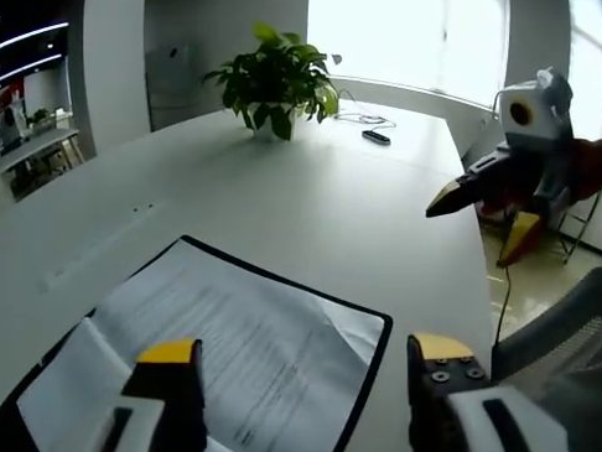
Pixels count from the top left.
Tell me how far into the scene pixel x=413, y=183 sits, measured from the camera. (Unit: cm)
about 55.5 cm
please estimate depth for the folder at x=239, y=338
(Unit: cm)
about 23.5 cm
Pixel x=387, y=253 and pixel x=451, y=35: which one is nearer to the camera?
pixel x=387, y=253
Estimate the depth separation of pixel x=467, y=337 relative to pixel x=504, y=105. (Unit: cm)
about 6.4 cm
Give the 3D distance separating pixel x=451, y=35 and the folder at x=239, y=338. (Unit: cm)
about 246.4 cm
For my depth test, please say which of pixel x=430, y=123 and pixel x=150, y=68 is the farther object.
pixel x=150, y=68
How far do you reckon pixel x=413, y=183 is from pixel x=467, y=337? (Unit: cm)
about 39.6 cm
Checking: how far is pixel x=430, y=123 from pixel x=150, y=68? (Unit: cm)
about 333.5 cm
